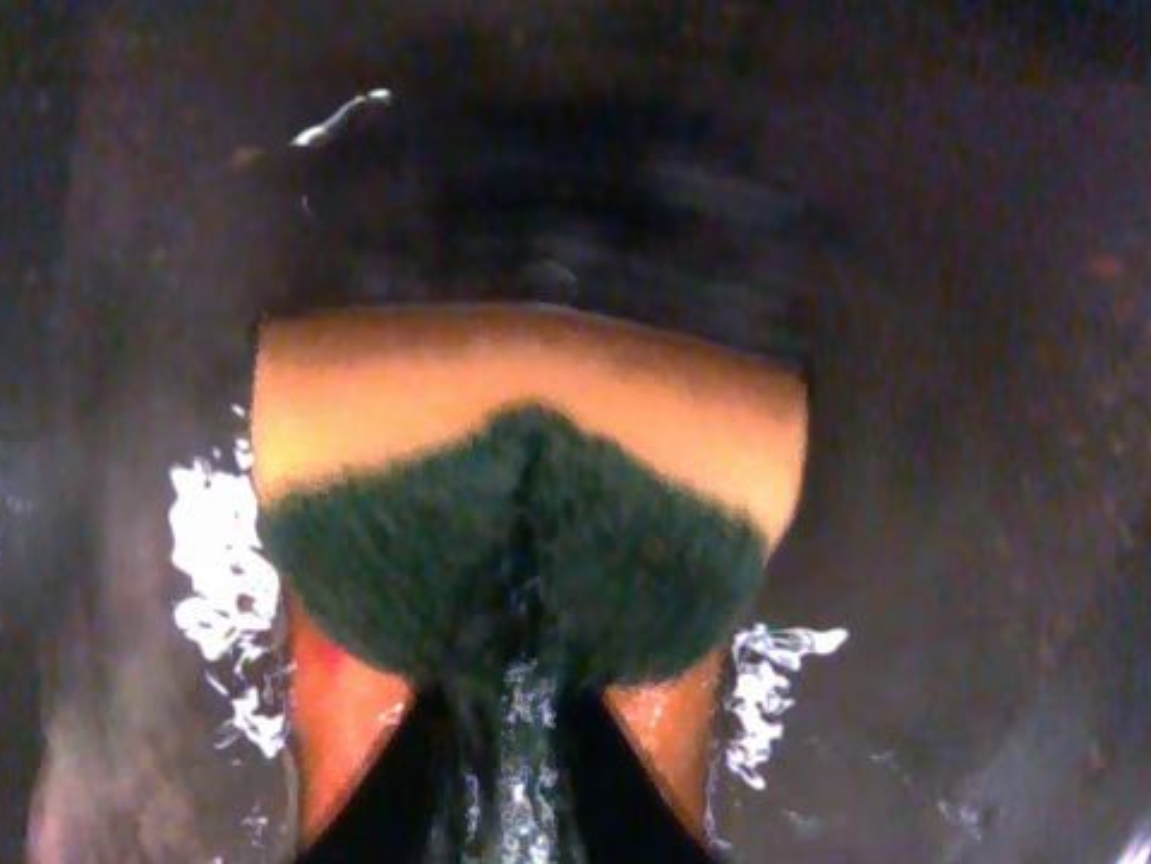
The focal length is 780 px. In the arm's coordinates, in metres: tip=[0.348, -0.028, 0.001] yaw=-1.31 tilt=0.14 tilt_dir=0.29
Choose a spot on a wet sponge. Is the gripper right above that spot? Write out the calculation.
Wet sponge: at (526, 541)
Going straight down, the gripper lands at: (501, 652)
Error right in the picture ≈ 0.002 m
Error up in the picture ≈ 0.028 m
Picture right, in the arm's axes = (cos(yaw), sin(yaw)) = (cos(-1.31), sin(-1.31)) = (0.258, -0.966)
Picture up, in the arm's axes = (-sin(yaw), cos(yaw)) = (0.966, 0.258)
Move = error right × picture right + error up × picture up = 0.002 × (0.258, -0.966) + 0.028 × (0.966, 0.258) = (0.028, 0.005) m
New position = tip + move = (0.348, -0.028) + (0.028, 0.005) = (0.376, -0.023) m
Distance to move = √(0.028² + 0.005²) = 0.028 m
Lined up (within 0.02 m)? 0.028 ≥ 0.02, so no
